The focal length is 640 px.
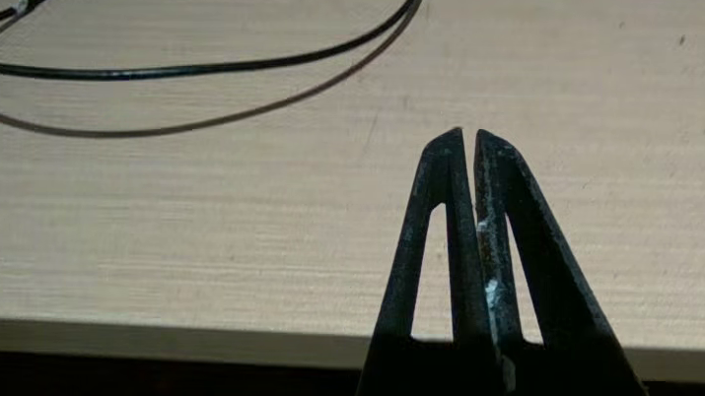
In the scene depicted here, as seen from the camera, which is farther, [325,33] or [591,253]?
[325,33]

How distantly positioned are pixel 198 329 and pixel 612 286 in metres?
0.194

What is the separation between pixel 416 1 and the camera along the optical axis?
1.358 ft

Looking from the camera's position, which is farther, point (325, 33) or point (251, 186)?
point (325, 33)

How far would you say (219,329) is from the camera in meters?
0.301

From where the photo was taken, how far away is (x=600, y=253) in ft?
0.990

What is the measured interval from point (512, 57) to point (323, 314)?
19.5 centimetres

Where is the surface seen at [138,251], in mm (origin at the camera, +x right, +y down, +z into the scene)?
(-104, 26, 323)

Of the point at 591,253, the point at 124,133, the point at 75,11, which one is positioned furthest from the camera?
the point at 75,11

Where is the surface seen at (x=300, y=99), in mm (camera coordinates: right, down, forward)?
(-30, -58, 370)

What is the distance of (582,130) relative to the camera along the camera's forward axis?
34.4 centimetres

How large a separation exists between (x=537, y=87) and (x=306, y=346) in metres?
0.196

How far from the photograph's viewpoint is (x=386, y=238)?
12.23 inches

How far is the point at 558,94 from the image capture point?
0.360m

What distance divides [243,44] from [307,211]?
13.7 cm

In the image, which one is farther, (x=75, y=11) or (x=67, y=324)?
(x=75, y=11)

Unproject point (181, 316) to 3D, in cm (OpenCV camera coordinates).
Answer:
(-7.8, 5.4, 30.4)

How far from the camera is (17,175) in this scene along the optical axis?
359 mm

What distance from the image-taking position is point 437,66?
1.240ft

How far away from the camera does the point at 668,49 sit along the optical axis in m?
0.376

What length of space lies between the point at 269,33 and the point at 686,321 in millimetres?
290

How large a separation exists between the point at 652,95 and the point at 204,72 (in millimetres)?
257

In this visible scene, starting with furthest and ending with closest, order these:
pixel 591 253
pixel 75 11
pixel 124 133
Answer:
pixel 75 11 > pixel 124 133 > pixel 591 253
